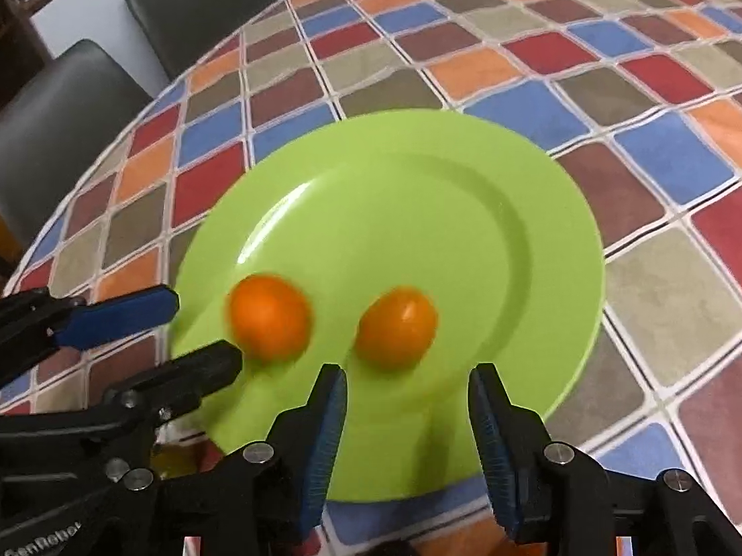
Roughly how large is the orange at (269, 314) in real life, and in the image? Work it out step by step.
True span ≈ 3.8 cm
Edge pixels: (269, 274), (269, 361)
Apparent span = 361 − 274 = 87 px
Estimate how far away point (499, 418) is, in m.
0.09
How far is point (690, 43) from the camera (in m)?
0.30
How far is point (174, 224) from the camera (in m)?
0.27
